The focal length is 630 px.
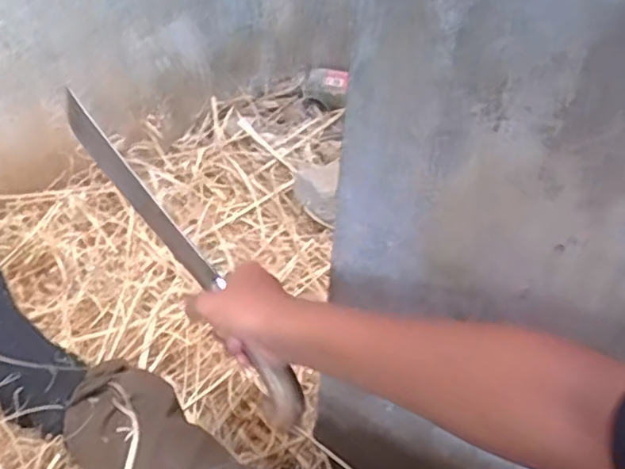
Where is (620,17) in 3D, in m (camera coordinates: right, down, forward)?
(0.158, -0.111, 0.324)

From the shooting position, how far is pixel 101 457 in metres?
0.643

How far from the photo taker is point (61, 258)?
0.878 m

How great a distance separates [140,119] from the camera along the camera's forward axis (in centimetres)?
109.6

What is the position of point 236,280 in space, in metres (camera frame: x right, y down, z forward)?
(-0.065, 0.039, 0.547)

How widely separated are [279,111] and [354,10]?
894mm

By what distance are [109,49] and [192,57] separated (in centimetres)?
18.6

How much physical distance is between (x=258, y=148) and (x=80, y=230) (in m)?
0.395

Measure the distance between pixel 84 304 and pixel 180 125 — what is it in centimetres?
43.8

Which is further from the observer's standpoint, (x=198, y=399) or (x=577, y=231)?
(x=198, y=399)

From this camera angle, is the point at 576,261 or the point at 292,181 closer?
the point at 576,261

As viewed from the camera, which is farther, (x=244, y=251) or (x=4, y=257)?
(x=244, y=251)

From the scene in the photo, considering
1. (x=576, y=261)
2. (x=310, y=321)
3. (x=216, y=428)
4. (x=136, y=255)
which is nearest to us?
(x=576, y=261)

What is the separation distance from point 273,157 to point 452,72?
2.644 feet

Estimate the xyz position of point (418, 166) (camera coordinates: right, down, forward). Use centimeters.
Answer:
(7.6, -4.9, 45.7)

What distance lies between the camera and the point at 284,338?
49.2 cm

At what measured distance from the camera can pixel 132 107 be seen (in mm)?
1073

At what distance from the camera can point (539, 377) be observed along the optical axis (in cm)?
37.6

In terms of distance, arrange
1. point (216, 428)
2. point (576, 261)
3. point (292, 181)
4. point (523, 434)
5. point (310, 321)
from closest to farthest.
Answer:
1. point (523, 434)
2. point (576, 261)
3. point (310, 321)
4. point (216, 428)
5. point (292, 181)

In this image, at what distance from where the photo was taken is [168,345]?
831mm

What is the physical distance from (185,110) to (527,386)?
94.0cm

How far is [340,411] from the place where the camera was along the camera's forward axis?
694 mm

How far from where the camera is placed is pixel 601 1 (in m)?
0.327
